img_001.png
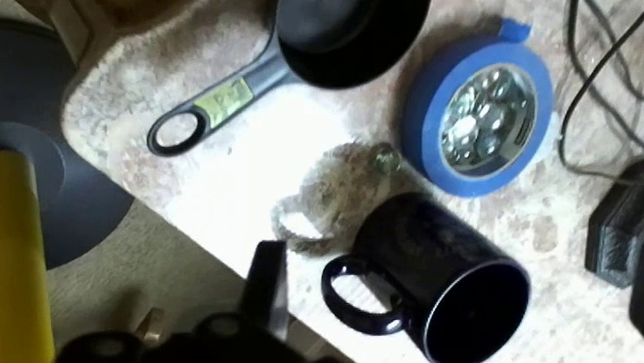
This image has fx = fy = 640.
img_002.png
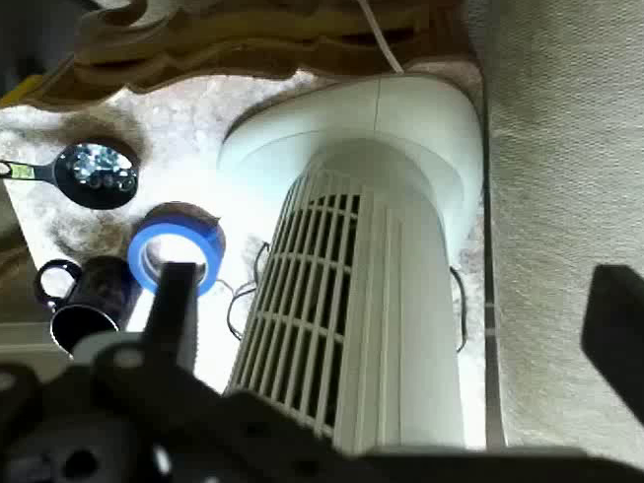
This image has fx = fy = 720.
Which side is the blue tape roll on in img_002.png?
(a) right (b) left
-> (b)
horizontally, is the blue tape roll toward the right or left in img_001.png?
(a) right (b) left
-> (a)
